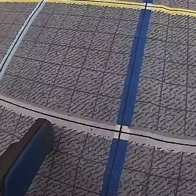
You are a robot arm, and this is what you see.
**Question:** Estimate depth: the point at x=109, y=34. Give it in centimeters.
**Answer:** The distance between the lens and the point at x=109, y=34 is 15.1 centimeters.

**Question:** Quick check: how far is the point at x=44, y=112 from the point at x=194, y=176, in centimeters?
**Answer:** The segment joining the point at x=44, y=112 and the point at x=194, y=176 has a length of 9.7 centimeters.

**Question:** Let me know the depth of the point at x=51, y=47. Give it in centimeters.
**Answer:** The distance from the camera to the point at x=51, y=47 is 15.5 centimeters.

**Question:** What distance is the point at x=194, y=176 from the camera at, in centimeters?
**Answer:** The z-distance from the camera to the point at x=194, y=176 is 9.6 centimeters.

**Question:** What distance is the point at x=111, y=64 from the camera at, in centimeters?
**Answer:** The estimated depth of the point at x=111, y=64 from the camera is 13.8 centimeters.

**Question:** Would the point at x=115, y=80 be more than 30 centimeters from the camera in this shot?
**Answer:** No

